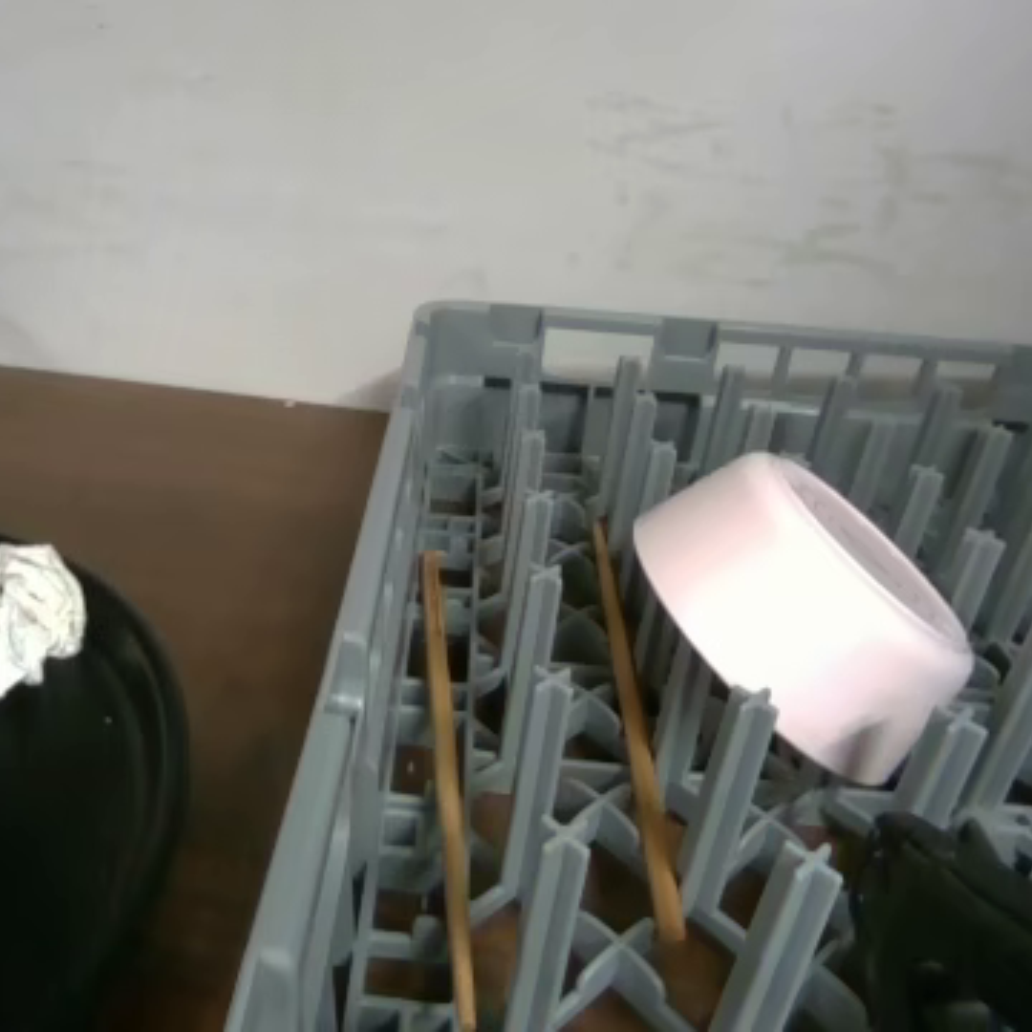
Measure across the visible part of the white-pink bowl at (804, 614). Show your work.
Actual span: about 10.2 cm
Opposite edges: (685, 488), (922, 726)
Apparent span = sqrt((922 - 685)^2 + (726 - 488)^2) = 336 px
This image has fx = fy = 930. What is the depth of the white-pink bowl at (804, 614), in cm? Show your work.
Distance = focal length * actual span / apparent span = 930 * 10.2 / 336 = 28.2 cm
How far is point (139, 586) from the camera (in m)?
0.454
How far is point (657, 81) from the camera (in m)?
0.523
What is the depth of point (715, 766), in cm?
26.9
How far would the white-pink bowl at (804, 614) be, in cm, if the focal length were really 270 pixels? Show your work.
Distance = focal length * actual span / apparent span = 270 * 10.2 / 336 = 8.2 cm
